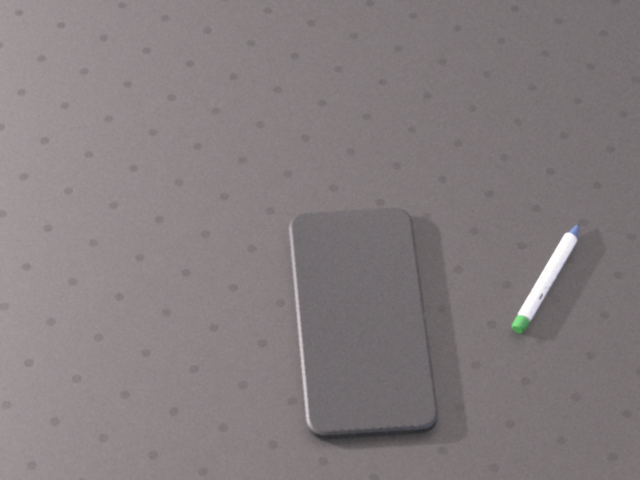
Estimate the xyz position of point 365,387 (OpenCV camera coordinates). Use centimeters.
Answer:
(2.7, 8.6, 117.0)

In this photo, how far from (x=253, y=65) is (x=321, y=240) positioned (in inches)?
6.05

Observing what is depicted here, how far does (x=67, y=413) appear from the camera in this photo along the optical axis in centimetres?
116.7

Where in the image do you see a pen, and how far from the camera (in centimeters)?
(545,280), 121.6 centimeters

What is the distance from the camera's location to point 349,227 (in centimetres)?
123.7

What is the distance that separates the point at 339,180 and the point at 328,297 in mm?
95

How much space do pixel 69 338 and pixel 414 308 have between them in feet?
0.680

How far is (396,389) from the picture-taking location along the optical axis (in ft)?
3.838

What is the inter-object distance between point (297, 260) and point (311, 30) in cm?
19.3

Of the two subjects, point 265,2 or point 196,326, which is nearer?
point 196,326

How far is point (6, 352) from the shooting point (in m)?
1.190

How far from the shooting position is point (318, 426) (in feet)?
3.789

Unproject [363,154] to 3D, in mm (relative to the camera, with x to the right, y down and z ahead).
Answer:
(28, -55, 1280)

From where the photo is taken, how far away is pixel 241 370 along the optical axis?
3.890 feet

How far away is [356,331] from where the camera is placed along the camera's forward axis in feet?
3.913

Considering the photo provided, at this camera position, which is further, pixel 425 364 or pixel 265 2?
pixel 265 2

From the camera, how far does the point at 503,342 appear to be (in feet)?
3.935
